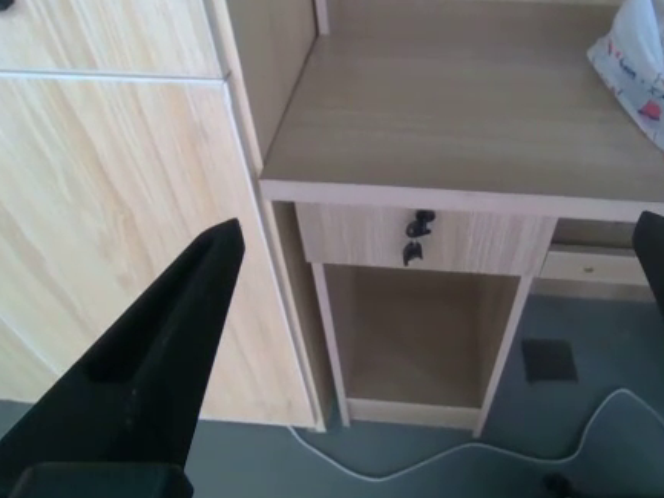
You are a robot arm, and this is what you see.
Operator: The spot at (339,80) and the spot at (551,305): which of them is farther from the lens? Use a full sentence.
Robot: Seen from the camera, of the spot at (339,80) and the spot at (551,305) the further one is the spot at (551,305).
Operator: How much is the distance from the spot at (31,187) to the spot at (101,239) in cm? Use a full sentence.
Robot: The distance from the spot at (31,187) to the spot at (101,239) is 8.7 cm.
Operator: Find the depth of the spot at (101,239). (Unit: cm) Use a full sentence.
Robot: In this image, the depth of the spot at (101,239) is roughly 60.9 cm.
